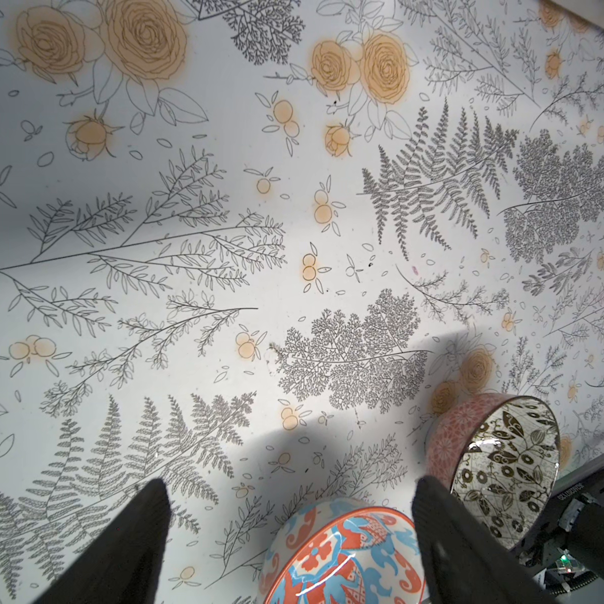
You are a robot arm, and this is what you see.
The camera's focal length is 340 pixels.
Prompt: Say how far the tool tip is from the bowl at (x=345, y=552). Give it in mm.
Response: 209

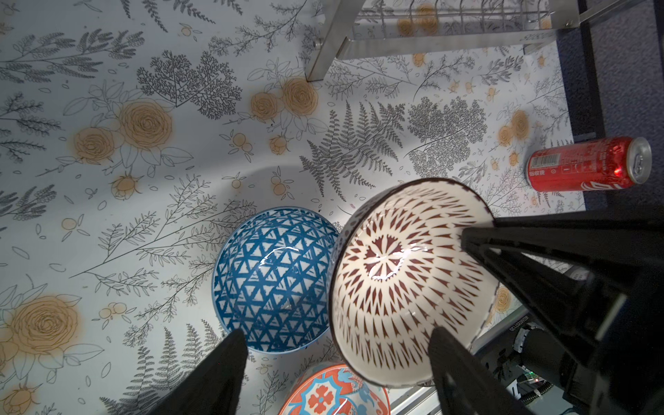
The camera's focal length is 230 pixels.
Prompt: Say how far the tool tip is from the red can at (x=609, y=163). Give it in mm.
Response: 407

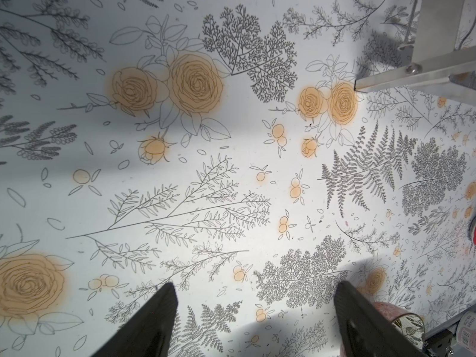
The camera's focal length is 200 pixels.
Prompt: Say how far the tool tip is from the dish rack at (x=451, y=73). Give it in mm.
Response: 193

